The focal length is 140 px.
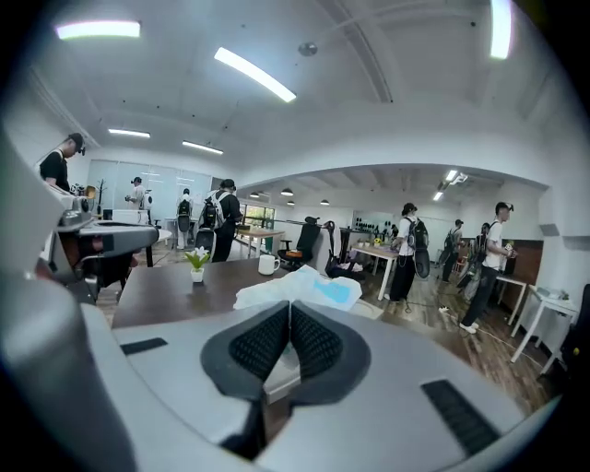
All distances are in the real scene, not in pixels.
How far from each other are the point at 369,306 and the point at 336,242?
5.034ft

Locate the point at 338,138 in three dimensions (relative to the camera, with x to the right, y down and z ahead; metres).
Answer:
(0.888, -1.859, 2.355)

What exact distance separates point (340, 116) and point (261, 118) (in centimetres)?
203.8

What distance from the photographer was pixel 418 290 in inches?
88.95

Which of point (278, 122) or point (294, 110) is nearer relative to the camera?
point (294, 110)

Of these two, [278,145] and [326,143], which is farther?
[278,145]

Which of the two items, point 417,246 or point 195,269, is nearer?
point 195,269

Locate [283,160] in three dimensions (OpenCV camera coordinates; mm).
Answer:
(-272, -1926, 3449)

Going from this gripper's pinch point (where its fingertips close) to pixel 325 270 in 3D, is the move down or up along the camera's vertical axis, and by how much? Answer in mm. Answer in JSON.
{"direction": "down", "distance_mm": 509}

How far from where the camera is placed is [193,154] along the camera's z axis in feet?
12.521

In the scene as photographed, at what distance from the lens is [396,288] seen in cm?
185.8

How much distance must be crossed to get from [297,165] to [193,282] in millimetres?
3230

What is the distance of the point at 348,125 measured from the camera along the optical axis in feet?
7.155

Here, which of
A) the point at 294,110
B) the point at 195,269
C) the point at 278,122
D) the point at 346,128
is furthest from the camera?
the point at 278,122

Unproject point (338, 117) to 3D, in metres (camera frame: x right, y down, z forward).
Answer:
(0.927, -2.376, 2.291)

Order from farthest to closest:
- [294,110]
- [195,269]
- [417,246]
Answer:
[294,110]
[417,246]
[195,269]

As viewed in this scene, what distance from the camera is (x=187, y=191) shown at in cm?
390.4

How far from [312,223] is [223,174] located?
4.199 metres

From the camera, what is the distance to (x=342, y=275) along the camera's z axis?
1.820m

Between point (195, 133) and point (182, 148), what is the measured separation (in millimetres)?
710

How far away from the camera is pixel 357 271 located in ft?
6.212

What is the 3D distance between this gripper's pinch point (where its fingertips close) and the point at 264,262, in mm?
660

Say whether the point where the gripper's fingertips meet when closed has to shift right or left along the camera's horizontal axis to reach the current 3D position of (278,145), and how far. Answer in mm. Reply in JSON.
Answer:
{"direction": "left", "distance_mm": 415}

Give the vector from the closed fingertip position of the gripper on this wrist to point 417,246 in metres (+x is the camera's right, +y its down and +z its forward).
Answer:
(1.873, 0.152, 1.579)

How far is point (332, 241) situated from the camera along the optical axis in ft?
6.150

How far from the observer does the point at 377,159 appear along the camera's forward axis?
1.906 m

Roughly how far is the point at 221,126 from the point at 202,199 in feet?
8.318
